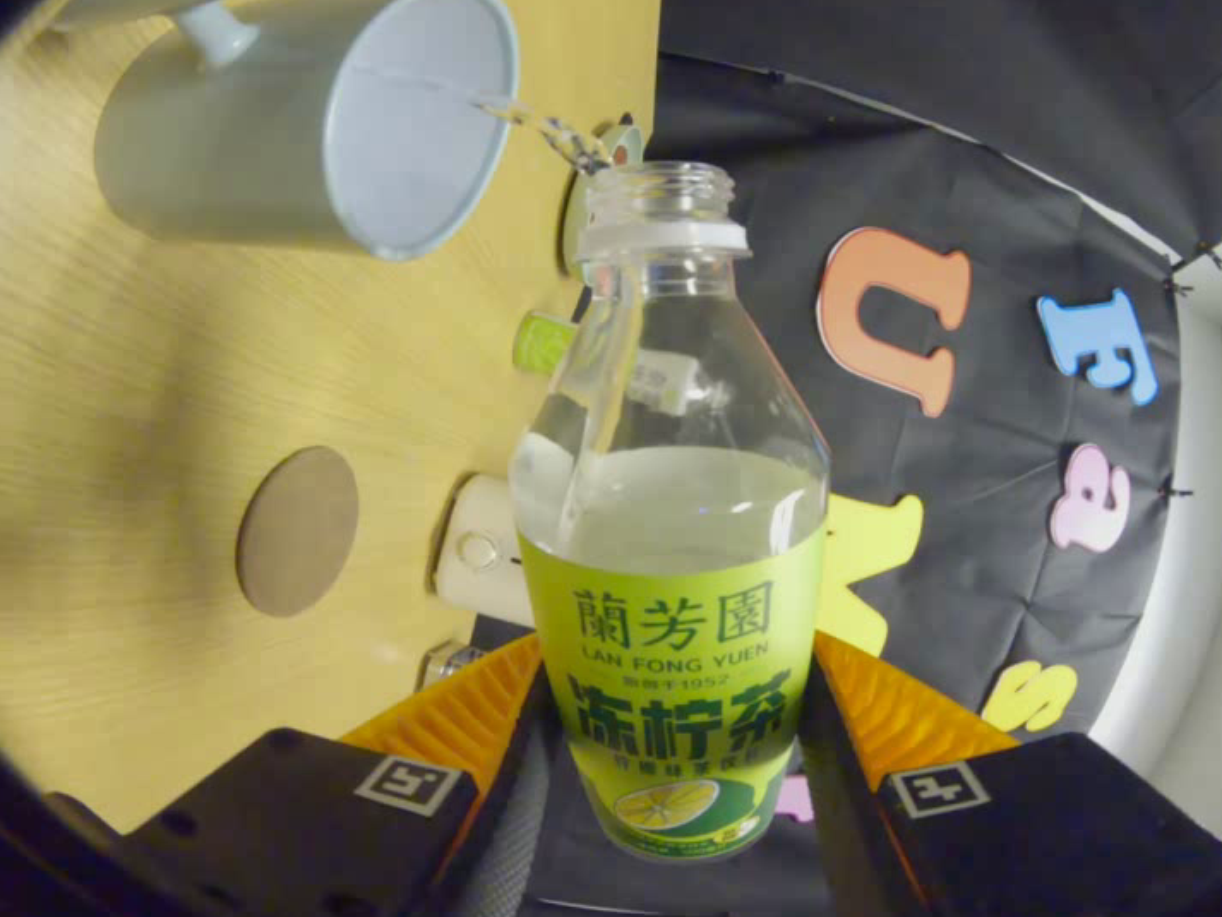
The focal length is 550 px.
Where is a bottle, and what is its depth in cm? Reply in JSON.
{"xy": [667, 470], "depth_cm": 9.2}
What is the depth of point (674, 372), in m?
0.097
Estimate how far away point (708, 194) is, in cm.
10.1
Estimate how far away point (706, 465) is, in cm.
9.3
